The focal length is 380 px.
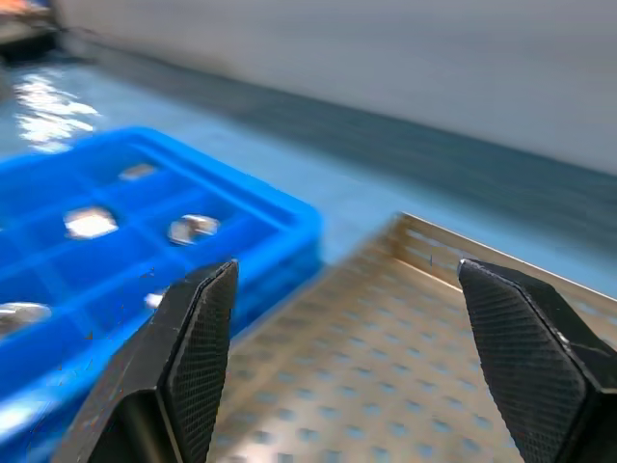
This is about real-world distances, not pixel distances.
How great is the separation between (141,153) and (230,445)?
0.822 ft

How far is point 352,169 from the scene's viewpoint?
0.391 m

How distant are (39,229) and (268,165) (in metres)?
0.216

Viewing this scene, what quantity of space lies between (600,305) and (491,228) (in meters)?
0.110

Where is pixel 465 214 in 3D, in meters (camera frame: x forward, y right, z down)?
(0.319, 0.138, -0.015)

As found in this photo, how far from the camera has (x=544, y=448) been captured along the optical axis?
0.217 ft

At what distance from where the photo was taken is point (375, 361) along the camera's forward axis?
21.0 centimetres

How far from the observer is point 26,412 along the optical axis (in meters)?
0.127

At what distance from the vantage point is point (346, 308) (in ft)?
0.788

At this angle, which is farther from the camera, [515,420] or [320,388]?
[320,388]

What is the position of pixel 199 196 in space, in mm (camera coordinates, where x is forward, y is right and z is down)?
(279, -75, -26)

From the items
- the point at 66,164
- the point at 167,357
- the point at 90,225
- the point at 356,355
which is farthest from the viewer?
the point at 66,164

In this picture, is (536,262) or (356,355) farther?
(536,262)

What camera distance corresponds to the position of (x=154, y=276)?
0.218 meters

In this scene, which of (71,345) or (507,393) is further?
(71,345)

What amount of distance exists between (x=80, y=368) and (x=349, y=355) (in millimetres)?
132

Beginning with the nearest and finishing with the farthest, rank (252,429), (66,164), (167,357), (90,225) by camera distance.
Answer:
(167,357) < (252,429) < (90,225) < (66,164)

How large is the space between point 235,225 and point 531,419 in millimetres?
201

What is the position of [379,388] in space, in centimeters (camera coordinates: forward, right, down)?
(19.7, 4.1, 8.1)

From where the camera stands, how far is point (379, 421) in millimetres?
183

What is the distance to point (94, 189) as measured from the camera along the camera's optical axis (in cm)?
30.1

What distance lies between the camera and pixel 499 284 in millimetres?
82

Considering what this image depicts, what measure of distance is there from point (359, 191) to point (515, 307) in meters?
0.282
